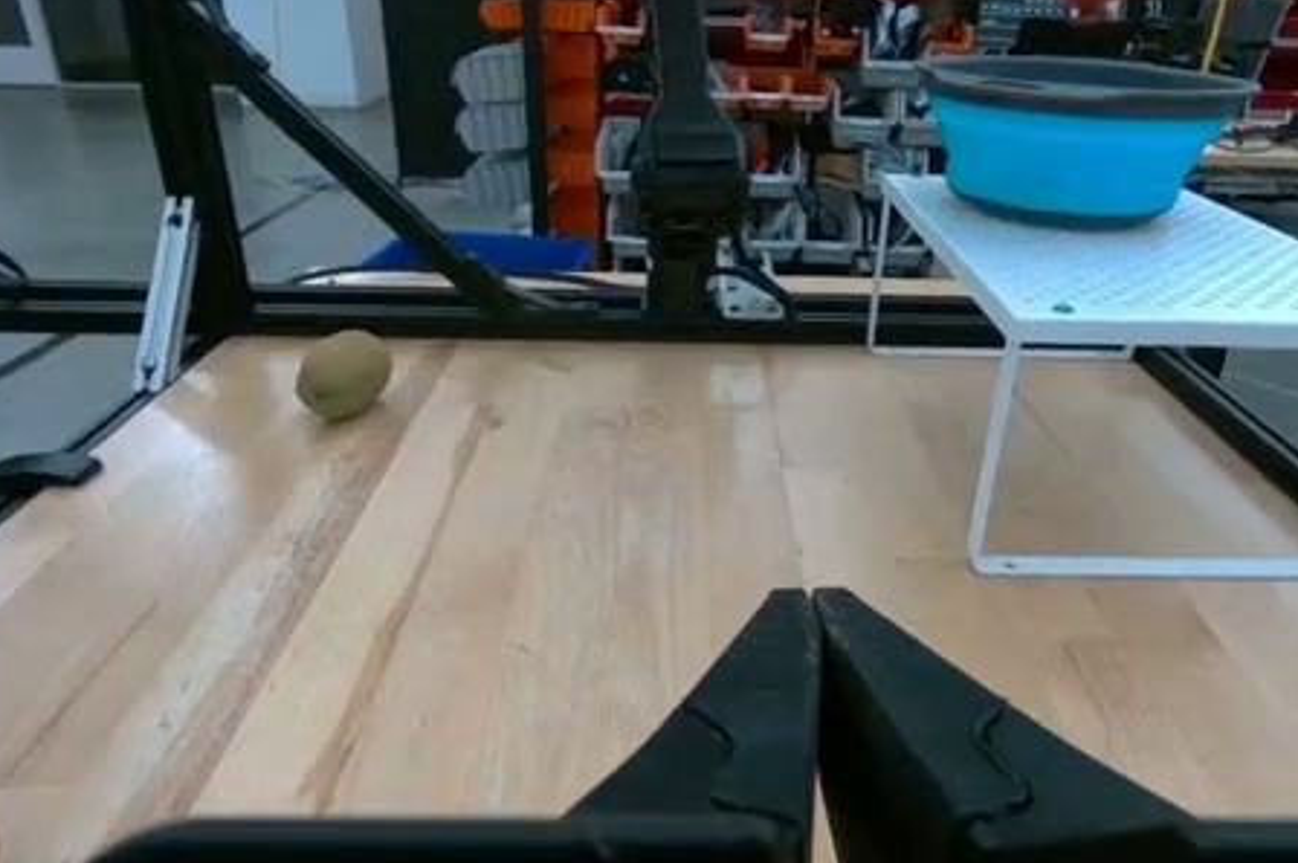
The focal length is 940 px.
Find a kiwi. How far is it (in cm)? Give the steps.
Position in the image: (346, 372)
Opposite edges: (310, 408), (377, 340)
Apparent size = √((377 − 310)² + (408 − 340)²) = 95 px
True size ≈ 6.3 cm
Distance = focal length × true size ÷ apparent size = 940 × 6.3 ÷ 95 = 62.3 cm
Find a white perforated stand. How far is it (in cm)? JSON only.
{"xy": [1195, 282], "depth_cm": 46.3}
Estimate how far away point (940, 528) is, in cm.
51.2
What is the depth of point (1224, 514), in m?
0.53
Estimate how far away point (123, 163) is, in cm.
425.8
